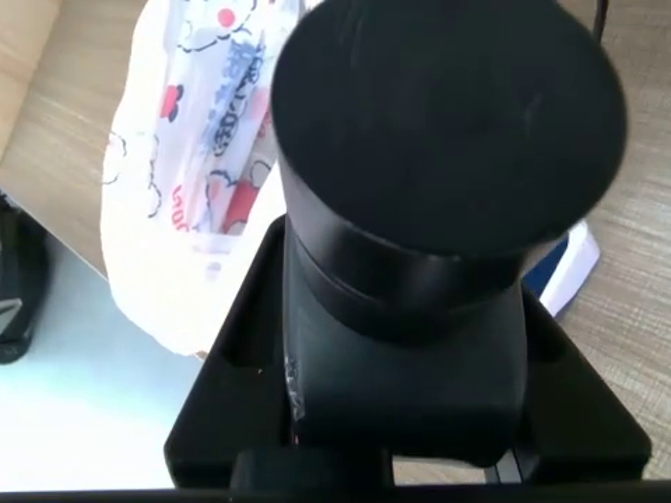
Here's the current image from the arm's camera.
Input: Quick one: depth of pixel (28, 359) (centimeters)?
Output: 181.1
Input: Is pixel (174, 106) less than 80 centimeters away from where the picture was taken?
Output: Yes
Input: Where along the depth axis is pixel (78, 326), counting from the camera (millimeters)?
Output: 1666
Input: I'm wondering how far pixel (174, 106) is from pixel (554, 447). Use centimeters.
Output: 36.8
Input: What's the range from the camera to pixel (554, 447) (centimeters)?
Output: 6.9
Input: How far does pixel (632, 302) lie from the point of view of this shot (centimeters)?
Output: 21.9
